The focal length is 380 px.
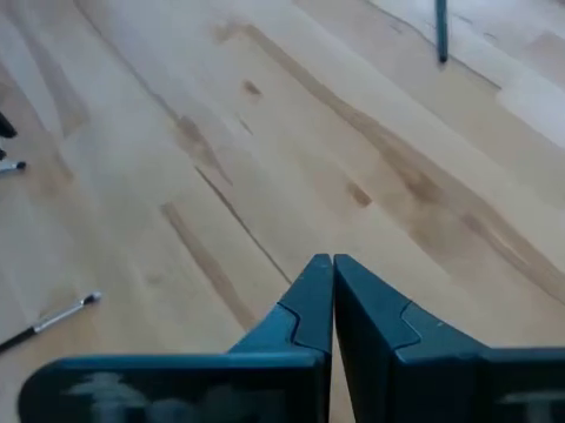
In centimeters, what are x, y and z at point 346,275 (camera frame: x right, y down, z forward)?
(1.5, 1.5, 8.8)

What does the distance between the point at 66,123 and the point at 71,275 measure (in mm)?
154

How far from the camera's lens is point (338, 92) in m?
0.330

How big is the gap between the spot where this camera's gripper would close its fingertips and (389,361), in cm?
4.9

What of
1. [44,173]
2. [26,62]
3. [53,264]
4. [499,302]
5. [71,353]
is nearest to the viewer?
[499,302]

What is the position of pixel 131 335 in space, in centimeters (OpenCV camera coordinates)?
(-10.9, 9.0, 28.3)

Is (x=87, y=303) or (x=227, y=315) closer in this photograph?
(x=227, y=315)

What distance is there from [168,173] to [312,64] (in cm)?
16.1

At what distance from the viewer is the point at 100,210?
0.329 metres

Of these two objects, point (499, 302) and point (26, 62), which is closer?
point (499, 302)

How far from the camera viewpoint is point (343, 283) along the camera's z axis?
8.5 cm

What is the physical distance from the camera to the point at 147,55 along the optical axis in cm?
38.9

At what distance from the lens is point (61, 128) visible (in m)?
0.373

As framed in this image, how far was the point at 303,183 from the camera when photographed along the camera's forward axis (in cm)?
30.3

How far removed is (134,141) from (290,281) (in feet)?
0.635

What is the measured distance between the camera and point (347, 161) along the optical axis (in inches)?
11.94

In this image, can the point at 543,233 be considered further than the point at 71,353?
No

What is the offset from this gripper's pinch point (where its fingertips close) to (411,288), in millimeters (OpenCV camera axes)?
(72, 35, 150)

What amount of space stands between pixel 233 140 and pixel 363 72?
12.8cm

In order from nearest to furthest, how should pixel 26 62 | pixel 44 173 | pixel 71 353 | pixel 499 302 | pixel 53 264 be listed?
pixel 499 302 < pixel 71 353 < pixel 53 264 < pixel 44 173 < pixel 26 62

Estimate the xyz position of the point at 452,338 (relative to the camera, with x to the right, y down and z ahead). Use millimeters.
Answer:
(28, 21, 61)

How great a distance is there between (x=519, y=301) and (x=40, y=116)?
44.3 centimetres

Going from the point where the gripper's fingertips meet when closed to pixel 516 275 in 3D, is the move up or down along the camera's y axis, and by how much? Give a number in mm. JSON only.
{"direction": "down", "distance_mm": 25}

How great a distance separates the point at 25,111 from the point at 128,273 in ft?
0.723

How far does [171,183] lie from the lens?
32.6 cm

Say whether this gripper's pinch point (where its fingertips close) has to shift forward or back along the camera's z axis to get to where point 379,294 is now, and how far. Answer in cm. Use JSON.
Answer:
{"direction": "back", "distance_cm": 3.1}

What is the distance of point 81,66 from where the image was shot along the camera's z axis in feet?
1.315
